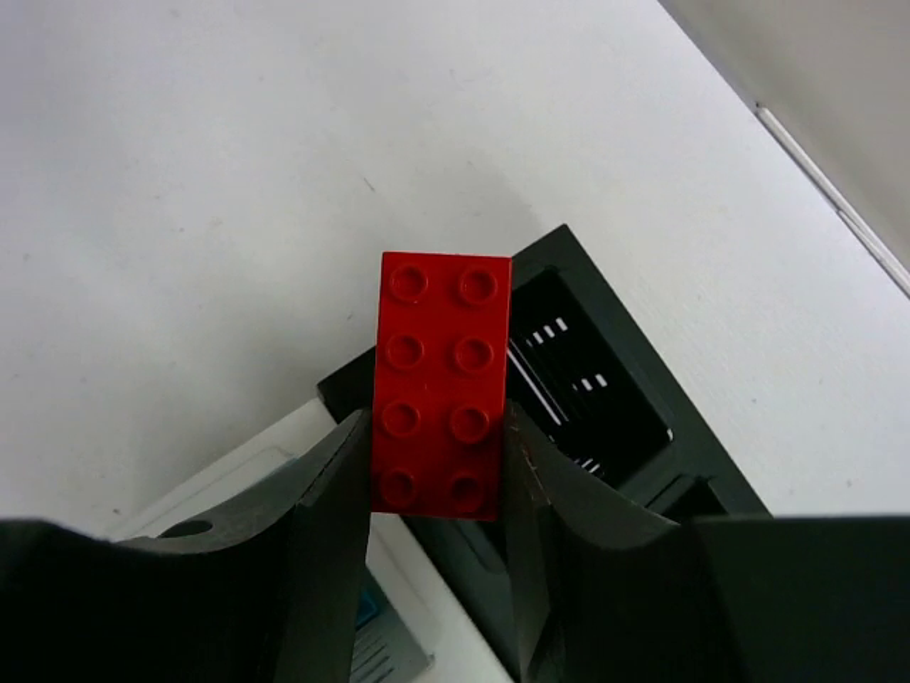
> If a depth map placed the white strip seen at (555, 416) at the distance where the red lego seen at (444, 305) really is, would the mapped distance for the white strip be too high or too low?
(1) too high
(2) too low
(2)
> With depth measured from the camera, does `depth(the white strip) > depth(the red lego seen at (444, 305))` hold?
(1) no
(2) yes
(2)
